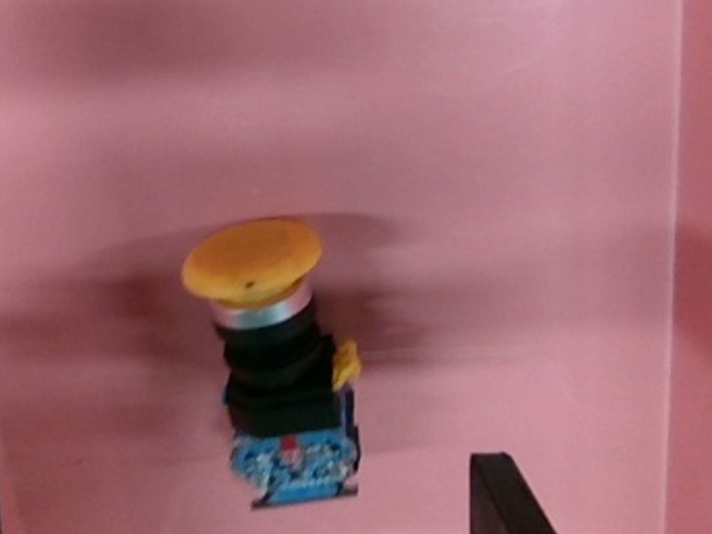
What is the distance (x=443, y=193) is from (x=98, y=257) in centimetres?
10.8

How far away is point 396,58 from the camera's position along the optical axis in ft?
0.731

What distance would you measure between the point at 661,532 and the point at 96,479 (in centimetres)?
19.1

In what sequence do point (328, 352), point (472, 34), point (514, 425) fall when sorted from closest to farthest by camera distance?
point (472, 34), point (328, 352), point (514, 425)

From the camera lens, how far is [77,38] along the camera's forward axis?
21.8cm

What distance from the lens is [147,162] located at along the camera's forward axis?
23.4 cm

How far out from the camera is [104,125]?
0.229 meters

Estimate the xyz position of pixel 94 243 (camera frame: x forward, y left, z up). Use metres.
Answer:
(0.243, 0.081, 0.007)

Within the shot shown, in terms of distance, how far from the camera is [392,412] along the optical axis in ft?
0.882

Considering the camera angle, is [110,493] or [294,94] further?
[110,493]

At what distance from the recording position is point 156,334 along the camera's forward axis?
257 millimetres

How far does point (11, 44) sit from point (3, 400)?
0.120 meters

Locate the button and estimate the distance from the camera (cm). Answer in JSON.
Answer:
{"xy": [274, 363], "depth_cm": 23.2}

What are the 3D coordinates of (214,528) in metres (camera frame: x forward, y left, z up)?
(0.287, 0.050, -0.091)

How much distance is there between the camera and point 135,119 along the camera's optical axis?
0.749ft

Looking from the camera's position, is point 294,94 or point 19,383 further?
point 19,383

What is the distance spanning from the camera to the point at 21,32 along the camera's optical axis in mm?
217

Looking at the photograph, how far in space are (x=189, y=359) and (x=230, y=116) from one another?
82 mm
